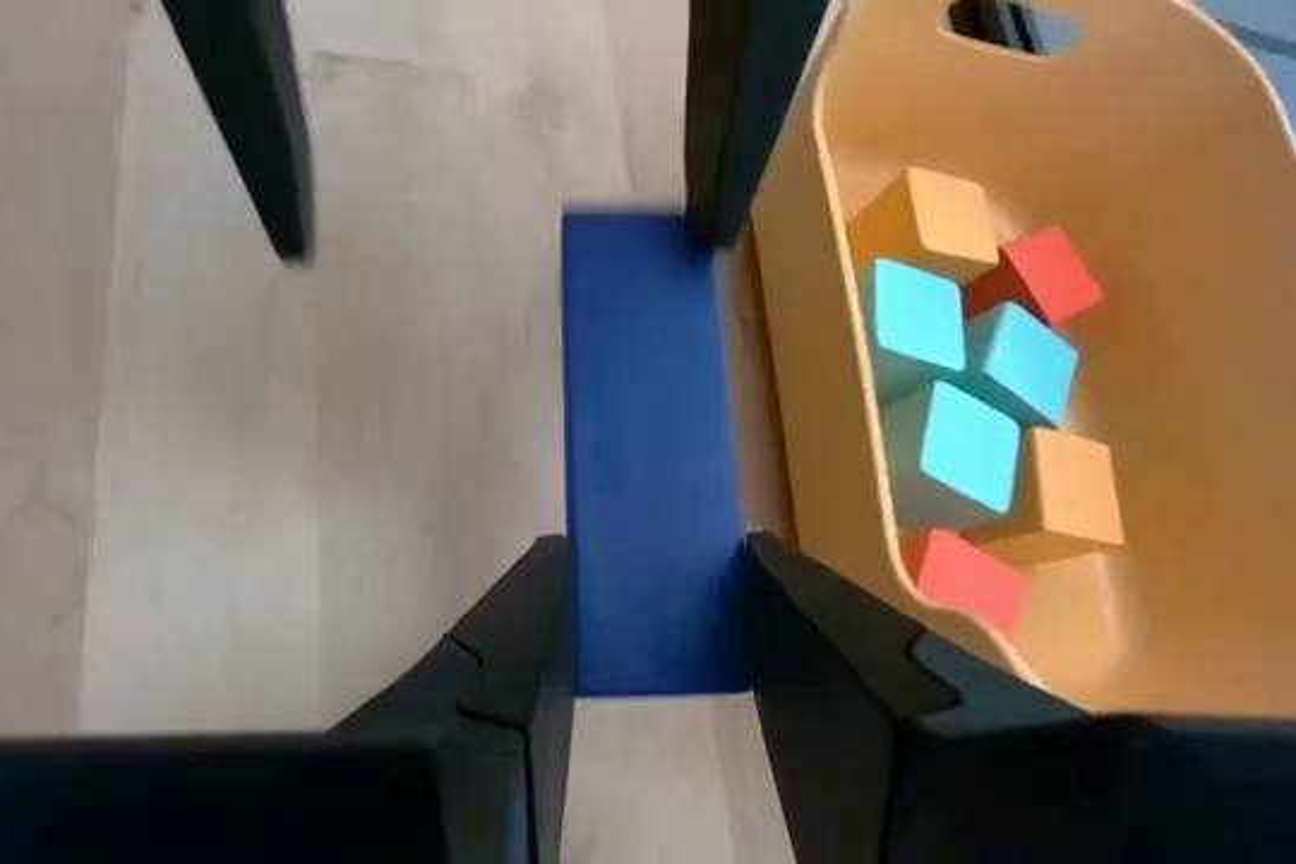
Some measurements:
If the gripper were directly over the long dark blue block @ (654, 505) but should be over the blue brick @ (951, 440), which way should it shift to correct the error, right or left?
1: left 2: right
2

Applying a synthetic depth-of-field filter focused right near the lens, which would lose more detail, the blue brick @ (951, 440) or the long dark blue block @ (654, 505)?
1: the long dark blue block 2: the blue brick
2

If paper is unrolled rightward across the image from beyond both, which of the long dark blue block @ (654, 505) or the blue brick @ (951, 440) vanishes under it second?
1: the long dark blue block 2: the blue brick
2

